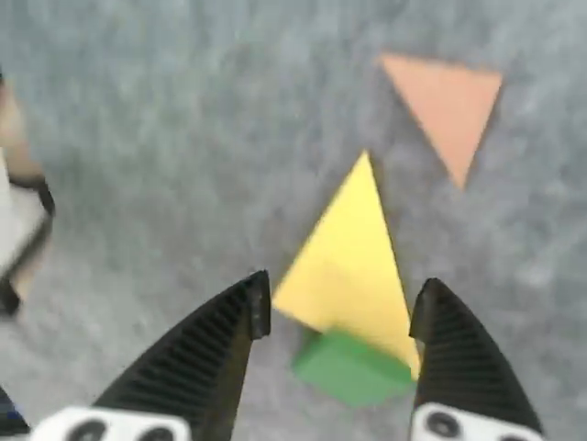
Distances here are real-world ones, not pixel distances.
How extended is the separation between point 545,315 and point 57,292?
200mm

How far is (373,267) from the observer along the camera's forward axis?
0.152 metres

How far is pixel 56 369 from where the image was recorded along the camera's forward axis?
8.07 inches

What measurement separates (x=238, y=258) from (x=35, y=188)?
0.082 m

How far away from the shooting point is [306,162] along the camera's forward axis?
0.471 ft

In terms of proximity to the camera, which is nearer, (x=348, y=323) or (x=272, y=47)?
(x=272, y=47)

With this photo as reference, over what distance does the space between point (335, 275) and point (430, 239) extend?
0.037 metres

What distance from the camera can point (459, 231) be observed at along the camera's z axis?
14.8cm

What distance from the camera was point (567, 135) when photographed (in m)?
0.130

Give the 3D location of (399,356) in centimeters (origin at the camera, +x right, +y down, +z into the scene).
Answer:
(4.5, 5.7, 16.9)

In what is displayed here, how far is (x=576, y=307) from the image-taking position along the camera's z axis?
0.156 m

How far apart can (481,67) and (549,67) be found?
1.9 cm

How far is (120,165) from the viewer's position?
5.98 inches

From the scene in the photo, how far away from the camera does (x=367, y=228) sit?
0.145 meters

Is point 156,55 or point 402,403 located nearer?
point 156,55

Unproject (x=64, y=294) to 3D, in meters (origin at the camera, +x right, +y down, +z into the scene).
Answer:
(-0.098, 0.034, 0.183)

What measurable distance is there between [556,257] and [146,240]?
152 millimetres

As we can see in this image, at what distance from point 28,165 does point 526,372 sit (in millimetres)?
212

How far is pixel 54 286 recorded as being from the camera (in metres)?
0.181

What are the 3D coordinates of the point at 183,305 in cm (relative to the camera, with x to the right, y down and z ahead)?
(-4.5, 3.8, 17.9)

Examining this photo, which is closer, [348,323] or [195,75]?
[195,75]
